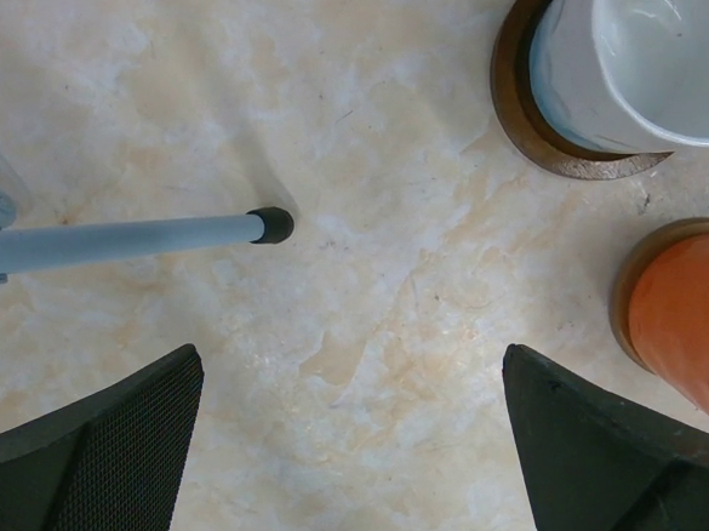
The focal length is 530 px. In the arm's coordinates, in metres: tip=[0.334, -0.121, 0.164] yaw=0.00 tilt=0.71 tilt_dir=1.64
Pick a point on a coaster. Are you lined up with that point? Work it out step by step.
Coaster: pixel (559, 156)
Where the gripper would land, going straight down: (368, 284)
Error right in the image ≈ 0.097 m
Error up in the image ≈ 0.068 m
Image right, in the arm's axes = (cos(yaw), sin(yaw)) = (cos(0.00), sin(0.00)) = (1.000, 0.000)
Image up, in the arm's axes = (-sin(yaw), cos(yaw)) = (0.000, 1.000)
Move = error right × image right + error up × image up = 0.097 × (1.000, 0.000) + 0.068 × (0.000, 1.000) = (0.097, 0.068) m
Target = tip + move = (0.334, -0.121) + (0.097, 0.068) = (0.431, -0.053) m
Distance to move = √(0.097² + 0.068²) = 0.118 m
Lined up (within 0.02 m)? 0.118 ≥ 0.02, so no
